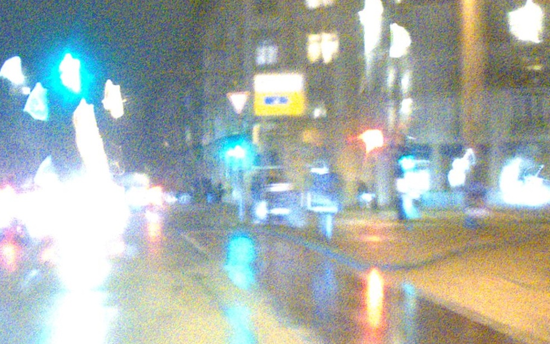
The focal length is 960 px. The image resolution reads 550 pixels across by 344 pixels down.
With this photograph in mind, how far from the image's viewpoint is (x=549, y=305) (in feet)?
39.2

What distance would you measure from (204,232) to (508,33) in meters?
40.7

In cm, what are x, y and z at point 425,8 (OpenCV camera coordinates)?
(979, -1027, 6506)

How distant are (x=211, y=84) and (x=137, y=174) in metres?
5.38

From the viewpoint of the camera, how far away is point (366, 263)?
1732 cm

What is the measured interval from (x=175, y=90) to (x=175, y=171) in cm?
288

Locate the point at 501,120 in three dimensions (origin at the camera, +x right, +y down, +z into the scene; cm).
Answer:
(1457, -319, 6452)

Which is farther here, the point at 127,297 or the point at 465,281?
the point at 465,281

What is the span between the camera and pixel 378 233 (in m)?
24.4

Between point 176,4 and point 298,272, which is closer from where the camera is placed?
point 298,272

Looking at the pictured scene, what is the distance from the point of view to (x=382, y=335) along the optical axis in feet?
31.2

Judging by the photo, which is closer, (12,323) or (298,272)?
(12,323)

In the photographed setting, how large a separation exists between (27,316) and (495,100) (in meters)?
56.6

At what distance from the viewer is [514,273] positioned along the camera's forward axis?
625 inches

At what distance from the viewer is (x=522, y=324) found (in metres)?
10.5

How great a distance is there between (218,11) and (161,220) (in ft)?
28.0

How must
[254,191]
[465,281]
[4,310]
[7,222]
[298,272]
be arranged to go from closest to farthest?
[4,310] → [465,281] → [7,222] → [298,272] → [254,191]

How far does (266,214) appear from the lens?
104 feet

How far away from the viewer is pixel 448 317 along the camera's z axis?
1056 centimetres

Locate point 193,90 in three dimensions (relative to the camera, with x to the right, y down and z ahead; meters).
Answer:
(-3.02, -2.88, 35.80)

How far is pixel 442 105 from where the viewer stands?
6475 centimetres

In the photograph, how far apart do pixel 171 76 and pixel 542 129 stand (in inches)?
1427

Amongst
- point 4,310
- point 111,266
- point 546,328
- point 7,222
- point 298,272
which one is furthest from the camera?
point 298,272
